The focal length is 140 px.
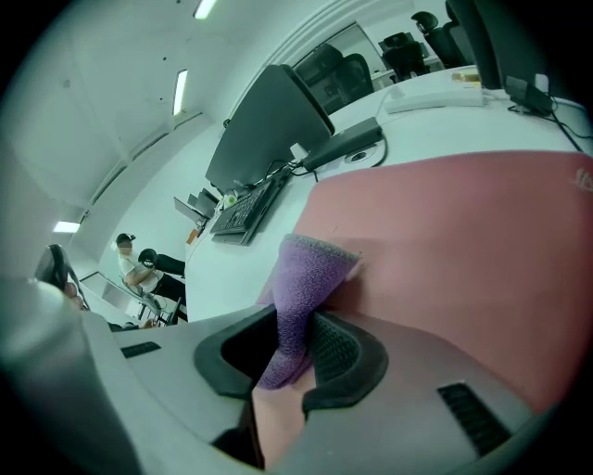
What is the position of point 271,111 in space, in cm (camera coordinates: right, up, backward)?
(-6.4, 33.1, -30.1)

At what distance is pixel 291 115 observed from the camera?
0.296m

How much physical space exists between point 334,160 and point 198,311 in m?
0.495

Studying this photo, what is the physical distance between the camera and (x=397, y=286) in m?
0.086

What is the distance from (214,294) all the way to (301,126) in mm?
475

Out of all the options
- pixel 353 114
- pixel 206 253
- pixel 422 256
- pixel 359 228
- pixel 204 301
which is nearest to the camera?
pixel 422 256

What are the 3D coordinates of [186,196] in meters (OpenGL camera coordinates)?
(-2.791, 1.004, -3.013)

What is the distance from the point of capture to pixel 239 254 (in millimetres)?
313

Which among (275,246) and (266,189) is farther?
(266,189)

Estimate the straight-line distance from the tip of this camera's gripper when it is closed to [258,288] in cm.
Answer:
10.9

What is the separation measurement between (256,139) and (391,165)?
426 millimetres

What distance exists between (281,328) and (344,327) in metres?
0.042

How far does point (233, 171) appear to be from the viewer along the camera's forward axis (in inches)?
24.09

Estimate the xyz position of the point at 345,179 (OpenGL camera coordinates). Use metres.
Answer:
(0.075, 0.083, -0.195)

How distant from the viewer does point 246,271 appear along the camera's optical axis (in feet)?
0.819

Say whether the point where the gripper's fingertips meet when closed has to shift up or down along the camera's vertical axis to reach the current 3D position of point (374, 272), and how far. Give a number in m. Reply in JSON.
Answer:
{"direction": "up", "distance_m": 0.023}

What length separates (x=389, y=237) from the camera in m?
0.110

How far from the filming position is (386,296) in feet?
0.285

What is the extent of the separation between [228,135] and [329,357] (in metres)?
0.624

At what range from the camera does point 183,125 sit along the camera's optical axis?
281.5 cm

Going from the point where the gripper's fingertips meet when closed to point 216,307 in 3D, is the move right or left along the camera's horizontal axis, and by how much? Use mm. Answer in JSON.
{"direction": "left", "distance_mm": 157}

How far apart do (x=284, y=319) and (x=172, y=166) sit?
14.969 ft

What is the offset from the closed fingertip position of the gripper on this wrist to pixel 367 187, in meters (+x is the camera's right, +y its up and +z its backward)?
(0.097, 0.112, -0.052)

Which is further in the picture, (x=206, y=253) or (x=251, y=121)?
(x=206, y=253)

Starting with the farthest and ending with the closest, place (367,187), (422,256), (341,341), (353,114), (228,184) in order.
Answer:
(228,184) > (353,114) > (367,187) > (422,256) > (341,341)

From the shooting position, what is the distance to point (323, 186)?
22.3 centimetres

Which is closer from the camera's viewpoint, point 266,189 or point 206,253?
point 266,189
